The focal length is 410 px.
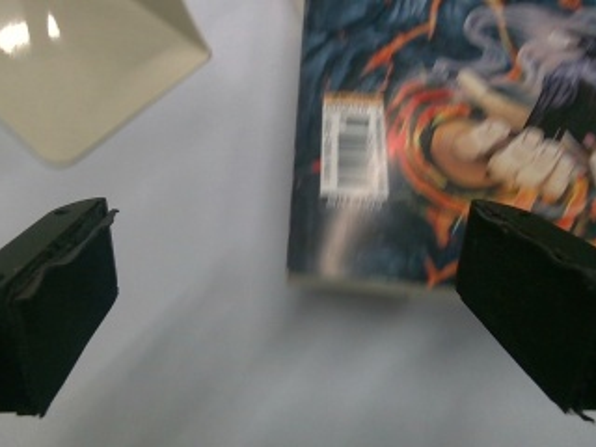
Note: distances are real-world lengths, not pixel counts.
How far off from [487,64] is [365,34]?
0.045 m

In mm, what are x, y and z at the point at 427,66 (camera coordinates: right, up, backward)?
(45, 56, -148)

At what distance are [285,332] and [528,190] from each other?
87 mm

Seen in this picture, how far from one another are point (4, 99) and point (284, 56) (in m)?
0.122

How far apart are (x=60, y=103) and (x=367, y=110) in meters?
0.126

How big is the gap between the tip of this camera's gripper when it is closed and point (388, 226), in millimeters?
26

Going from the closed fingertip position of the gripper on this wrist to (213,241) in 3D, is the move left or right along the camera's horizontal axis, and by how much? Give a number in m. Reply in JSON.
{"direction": "left", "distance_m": 0.030}

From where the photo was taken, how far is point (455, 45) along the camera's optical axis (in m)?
0.154

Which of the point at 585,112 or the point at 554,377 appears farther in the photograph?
the point at 585,112

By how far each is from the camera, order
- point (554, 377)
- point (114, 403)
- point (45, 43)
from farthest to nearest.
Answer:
point (45, 43)
point (114, 403)
point (554, 377)

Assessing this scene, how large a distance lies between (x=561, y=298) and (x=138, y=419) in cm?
11.2

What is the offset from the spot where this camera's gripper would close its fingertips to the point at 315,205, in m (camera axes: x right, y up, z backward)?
(0.006, 0.007, -0.006)

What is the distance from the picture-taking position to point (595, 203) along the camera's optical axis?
130 mm

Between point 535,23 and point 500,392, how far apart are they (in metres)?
0.137

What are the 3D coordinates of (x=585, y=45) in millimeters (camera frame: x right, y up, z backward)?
(106, 66, -160)

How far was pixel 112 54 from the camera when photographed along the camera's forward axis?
0.175 m

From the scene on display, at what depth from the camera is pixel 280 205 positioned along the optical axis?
0.153m

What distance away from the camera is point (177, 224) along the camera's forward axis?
14.5cm

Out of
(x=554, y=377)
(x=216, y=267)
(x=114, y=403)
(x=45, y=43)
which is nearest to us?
(x=554, y=377)

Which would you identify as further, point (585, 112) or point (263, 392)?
point (585, 112)

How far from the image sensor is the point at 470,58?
0.498ft

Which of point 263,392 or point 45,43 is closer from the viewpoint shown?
point 263,392

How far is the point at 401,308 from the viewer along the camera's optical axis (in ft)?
0.463

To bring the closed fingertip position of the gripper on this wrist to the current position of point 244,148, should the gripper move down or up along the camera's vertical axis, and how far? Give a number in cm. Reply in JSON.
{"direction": "up", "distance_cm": 3.2}

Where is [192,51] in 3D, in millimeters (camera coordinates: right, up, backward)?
(-48, 79, -180)

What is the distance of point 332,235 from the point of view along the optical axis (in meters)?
0.114

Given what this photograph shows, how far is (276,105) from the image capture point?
17.3 cm
